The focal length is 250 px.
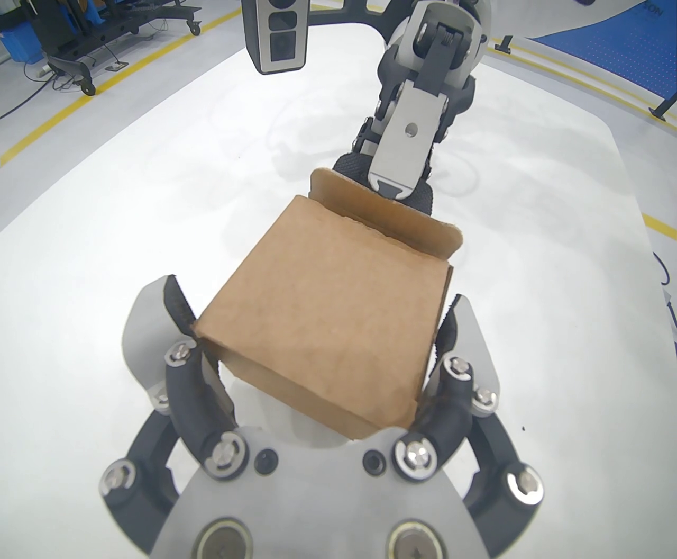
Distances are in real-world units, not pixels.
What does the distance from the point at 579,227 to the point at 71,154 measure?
1781 millimetres

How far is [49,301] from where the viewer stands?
16.5cm

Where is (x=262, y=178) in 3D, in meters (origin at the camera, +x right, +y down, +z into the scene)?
(-0.058, -0.101, 0.239)

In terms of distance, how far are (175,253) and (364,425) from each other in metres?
0.18

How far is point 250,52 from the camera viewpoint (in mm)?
154

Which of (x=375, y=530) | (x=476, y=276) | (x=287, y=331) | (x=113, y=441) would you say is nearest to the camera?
(x=375, y=530)

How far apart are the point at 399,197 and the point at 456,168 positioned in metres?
0.22

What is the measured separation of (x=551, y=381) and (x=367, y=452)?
0.20 m

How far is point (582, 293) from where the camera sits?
0.715ft

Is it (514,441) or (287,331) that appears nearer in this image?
(287,331)

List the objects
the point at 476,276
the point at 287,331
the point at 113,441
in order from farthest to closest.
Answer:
the point at 476,276 > the point at 113,441 > the point at 287,331

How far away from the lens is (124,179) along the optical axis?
22.2 centimetres

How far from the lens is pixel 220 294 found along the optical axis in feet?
0.32

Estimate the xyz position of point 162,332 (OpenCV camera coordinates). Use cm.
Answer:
(-5.3, 1.6, 8.2)

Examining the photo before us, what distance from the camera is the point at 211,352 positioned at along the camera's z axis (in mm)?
97

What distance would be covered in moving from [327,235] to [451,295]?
0.449ft

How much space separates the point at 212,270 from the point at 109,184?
0.14 meters

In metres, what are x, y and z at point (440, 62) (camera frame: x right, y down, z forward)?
(0.049, -0.093, 0.100)

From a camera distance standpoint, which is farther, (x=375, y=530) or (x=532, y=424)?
(x=532, y=424)

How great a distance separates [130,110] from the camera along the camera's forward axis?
50.03 inches

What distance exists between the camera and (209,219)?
211 millimetres

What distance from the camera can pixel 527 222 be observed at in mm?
252

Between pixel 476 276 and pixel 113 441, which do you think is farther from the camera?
pixel 476 276
